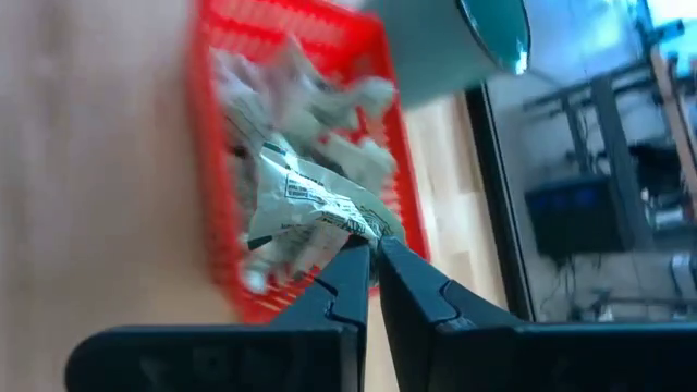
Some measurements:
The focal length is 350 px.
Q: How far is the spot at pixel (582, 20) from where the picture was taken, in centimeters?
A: 331.3 cm
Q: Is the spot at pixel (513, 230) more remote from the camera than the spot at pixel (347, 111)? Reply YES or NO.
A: YES
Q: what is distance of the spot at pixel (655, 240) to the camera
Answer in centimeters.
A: 232.6 cm
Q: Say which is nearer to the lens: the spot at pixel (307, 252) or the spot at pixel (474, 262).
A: the spot at pixel (307, 252)
